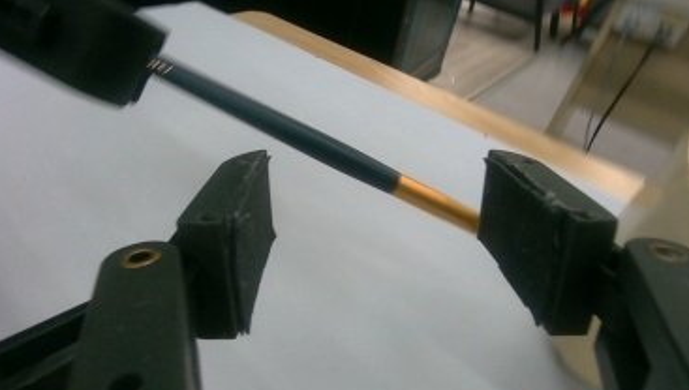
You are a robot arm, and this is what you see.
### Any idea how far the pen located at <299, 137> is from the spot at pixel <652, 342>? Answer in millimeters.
approximately 91 millimeters

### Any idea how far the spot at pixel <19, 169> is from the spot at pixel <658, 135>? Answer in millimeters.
approximately 1536 millimeters

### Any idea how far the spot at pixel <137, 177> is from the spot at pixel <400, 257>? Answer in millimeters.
approximately 174 millimeters

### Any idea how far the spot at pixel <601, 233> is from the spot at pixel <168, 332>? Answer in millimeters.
approximately 75 millimeters

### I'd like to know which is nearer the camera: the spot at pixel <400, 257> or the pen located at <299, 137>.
the pen located at <299, 137>

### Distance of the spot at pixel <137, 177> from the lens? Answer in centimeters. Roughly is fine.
approximately 26 centimeters

